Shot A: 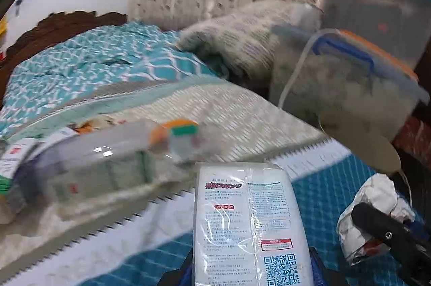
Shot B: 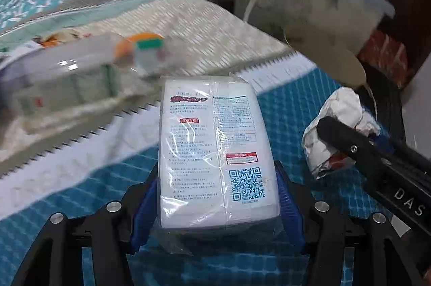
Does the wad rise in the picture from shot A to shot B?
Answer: yes
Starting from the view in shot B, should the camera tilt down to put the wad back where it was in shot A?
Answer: no
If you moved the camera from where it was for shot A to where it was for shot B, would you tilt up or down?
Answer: down
